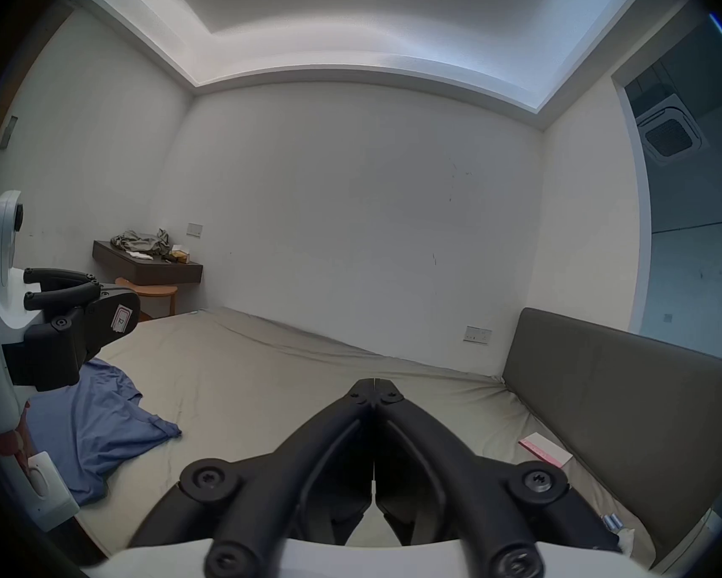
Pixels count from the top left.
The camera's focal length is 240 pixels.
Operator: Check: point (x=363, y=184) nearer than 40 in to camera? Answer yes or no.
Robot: no
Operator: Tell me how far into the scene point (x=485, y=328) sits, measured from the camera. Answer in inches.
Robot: roughly 54 in
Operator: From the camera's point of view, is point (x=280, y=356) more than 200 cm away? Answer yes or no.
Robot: no
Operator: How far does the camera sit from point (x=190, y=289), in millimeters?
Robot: roughly 1637 mm
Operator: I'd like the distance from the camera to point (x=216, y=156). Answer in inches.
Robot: roughly 61 in
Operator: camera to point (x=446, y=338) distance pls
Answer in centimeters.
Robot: roughly 141 cm
